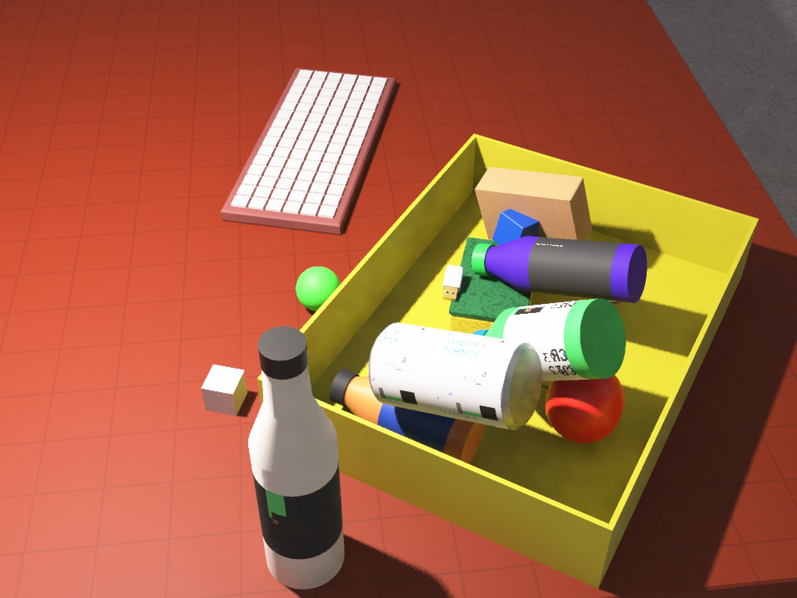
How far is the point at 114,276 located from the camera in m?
1.026

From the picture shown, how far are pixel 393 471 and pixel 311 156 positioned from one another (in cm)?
46.2

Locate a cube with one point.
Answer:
(224,389)

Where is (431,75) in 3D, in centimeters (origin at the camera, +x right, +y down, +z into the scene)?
(4.2, -28.6, 131.1)

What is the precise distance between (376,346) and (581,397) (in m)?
0.171

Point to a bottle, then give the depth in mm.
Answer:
(566, 267), 895 mm

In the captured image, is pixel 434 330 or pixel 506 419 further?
pixel 434 330

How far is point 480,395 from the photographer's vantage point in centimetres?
74.7

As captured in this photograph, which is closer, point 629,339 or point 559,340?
point 559,340

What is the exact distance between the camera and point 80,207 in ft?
3.639

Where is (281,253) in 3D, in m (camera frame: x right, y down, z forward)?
(-0.121, -0.046, 1.052)

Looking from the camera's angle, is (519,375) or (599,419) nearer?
(519,375)

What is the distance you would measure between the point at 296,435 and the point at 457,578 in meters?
0.199

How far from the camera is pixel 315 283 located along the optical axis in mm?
959

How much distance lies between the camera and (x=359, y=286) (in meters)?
0.933

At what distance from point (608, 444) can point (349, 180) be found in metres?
0.428

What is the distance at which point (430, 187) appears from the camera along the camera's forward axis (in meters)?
1.010

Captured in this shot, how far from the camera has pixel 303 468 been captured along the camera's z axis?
2.206 ft

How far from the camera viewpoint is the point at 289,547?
0.730 m
